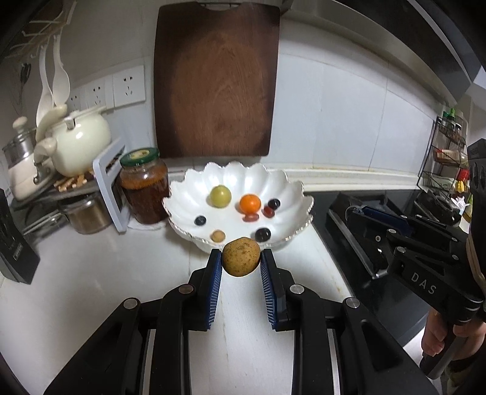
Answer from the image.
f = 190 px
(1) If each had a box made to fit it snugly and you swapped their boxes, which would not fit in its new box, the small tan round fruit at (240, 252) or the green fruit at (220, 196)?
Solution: the green fruit
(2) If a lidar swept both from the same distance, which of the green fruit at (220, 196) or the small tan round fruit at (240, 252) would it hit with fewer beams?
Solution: the small tan round fruit
